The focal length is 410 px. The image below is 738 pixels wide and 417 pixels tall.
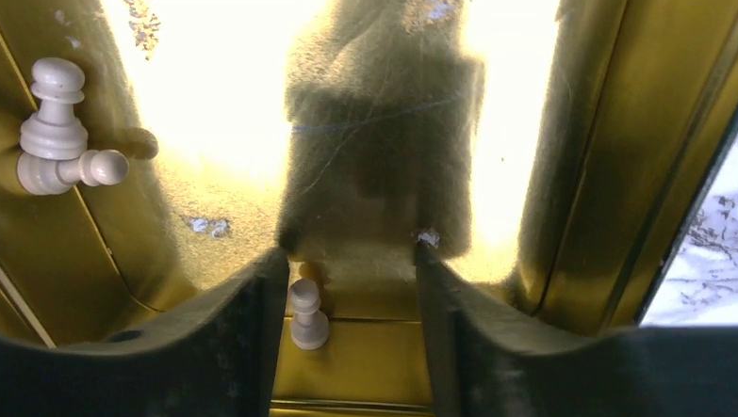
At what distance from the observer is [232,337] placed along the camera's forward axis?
8.5cm

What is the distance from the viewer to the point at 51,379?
1.63 inches

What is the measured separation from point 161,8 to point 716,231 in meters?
0.191

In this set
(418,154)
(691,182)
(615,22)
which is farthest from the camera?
(418,154)

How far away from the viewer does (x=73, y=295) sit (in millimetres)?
136

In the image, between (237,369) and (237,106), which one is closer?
(237,369)

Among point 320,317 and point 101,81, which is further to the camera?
point 320,317

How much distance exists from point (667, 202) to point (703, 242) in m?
0.084

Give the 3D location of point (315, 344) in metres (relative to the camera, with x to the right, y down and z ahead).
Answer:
(-0.021, 0.053, 0.158)

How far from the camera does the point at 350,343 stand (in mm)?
161

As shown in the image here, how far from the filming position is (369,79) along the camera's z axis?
116 mm

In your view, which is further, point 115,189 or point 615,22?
point 115,189

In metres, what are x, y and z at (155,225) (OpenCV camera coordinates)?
(-0.080, 0.006, 0.151)

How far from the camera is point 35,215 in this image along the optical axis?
0.399ft

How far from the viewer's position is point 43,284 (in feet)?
0.409

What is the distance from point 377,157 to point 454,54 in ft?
0.125

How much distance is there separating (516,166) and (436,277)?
0.152ft

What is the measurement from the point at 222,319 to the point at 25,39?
4.01 inches

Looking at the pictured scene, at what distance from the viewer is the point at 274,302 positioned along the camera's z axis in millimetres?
121

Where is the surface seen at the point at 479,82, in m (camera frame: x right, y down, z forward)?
(0.031, -0.035, 0.114)

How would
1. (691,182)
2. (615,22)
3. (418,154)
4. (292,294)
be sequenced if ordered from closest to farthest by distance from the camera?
(691,182) < (615,22) < (418,154) < (292,294)

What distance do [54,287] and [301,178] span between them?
86 mm

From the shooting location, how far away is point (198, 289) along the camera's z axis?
16.7cm
